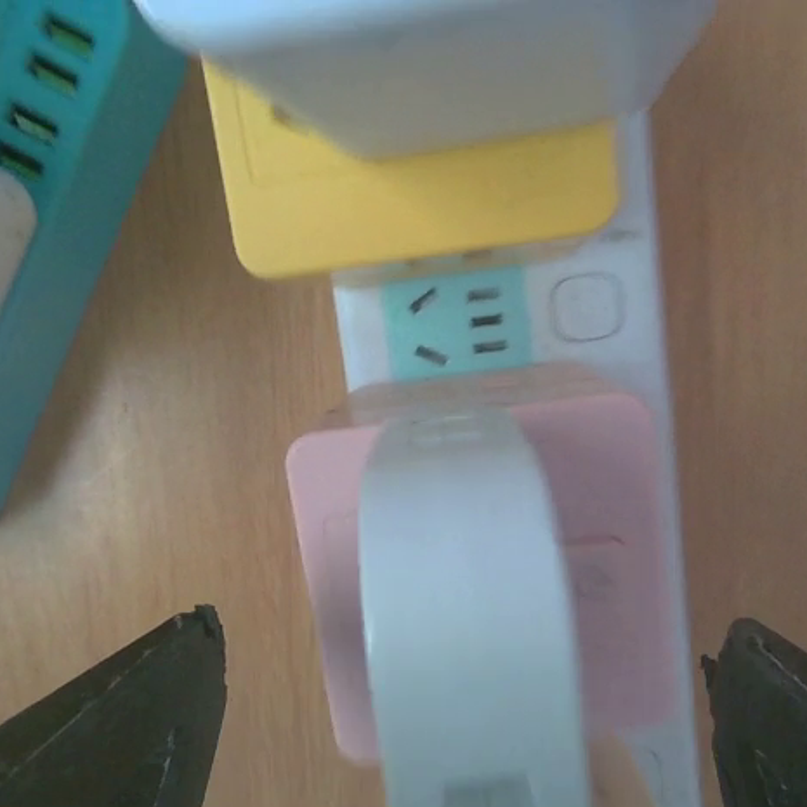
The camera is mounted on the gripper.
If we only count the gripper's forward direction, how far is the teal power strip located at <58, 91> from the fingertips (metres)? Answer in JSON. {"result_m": 0.099}
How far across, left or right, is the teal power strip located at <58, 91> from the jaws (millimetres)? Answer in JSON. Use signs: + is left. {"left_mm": 94}
